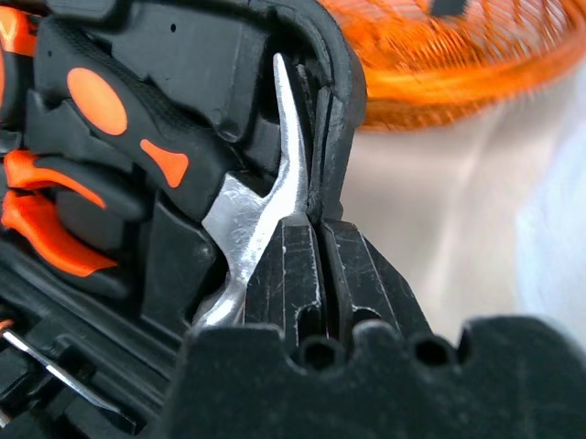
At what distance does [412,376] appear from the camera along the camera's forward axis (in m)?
0.053

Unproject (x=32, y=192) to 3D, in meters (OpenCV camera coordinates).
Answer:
(-0.132, -0.012, 0.182)

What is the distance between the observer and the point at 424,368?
0.054m

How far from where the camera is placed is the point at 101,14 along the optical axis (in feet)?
0.440

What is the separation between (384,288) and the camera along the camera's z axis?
0.229 feet

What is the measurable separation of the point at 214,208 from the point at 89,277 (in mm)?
88

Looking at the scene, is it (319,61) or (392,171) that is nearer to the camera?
(319,61)

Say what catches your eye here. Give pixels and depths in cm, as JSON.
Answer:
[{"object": "hammer", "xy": [261, 215], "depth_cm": 11.8}]

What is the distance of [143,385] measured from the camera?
0.157 metres

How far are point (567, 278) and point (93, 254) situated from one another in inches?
9.64

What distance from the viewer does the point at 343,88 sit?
0.335 feet

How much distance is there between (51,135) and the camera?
6.45 inches

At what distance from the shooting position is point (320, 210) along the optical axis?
109mm

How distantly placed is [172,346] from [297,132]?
111 mm

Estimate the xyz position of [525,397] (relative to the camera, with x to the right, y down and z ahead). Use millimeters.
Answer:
(32, 25, 48)

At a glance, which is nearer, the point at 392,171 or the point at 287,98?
the point at 287,98

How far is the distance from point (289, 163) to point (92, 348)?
134mm

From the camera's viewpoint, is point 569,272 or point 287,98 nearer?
point 287,98
